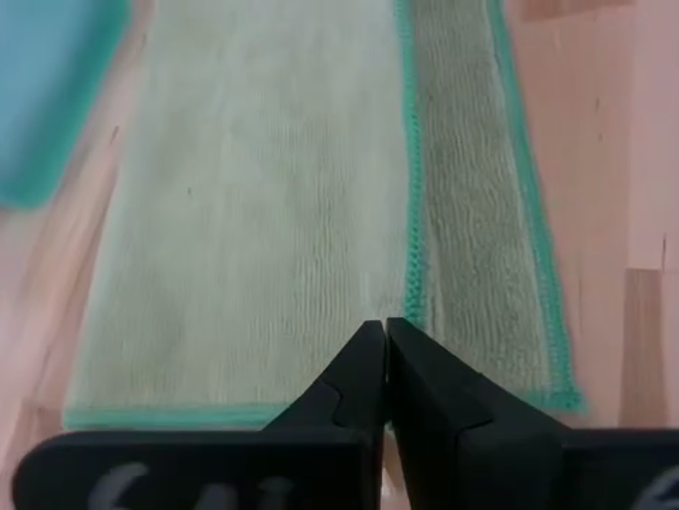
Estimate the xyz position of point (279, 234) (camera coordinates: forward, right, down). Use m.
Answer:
(0.195, -0.026, -0.009)

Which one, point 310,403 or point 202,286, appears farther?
point 202,286

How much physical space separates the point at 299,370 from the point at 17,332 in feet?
0.613

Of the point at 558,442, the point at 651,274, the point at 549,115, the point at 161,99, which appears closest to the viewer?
the point at 558,442

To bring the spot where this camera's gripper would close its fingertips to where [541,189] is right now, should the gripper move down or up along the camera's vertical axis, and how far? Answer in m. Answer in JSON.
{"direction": "up", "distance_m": 0.042}

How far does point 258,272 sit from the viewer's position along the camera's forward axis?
0.192m

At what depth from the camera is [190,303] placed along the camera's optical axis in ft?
0.661

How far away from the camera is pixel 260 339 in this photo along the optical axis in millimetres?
180

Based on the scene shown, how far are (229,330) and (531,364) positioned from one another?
0.115m

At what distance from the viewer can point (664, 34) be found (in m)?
0.153

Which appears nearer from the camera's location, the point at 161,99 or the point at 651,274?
the point at 651,274

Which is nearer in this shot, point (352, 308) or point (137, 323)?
point (352, 308)

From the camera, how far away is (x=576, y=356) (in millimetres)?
131

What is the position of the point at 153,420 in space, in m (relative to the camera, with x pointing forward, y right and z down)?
(0.186, -0.076, 0.068)

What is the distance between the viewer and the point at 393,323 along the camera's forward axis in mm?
103

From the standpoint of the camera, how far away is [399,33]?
20.5 centimetres

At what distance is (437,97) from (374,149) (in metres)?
0.033

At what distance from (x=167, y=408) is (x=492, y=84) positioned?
0.598ft

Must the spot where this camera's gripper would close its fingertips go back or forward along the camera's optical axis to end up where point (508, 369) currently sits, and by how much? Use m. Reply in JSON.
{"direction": "forward", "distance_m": 0.028}

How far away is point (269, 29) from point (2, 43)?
0.206m

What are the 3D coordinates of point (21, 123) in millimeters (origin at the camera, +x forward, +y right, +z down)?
(290, -203, -84)

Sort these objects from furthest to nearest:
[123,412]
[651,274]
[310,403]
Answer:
[123,412]
[651,274]
[310,403]

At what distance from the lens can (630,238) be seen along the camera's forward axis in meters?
0.136

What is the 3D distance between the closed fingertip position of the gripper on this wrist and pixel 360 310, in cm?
5.6

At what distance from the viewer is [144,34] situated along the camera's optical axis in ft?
1.002

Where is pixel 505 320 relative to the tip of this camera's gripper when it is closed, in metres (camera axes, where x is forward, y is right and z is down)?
(0.033, 0.042, 0.000)

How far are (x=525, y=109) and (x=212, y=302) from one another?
145 millimetres
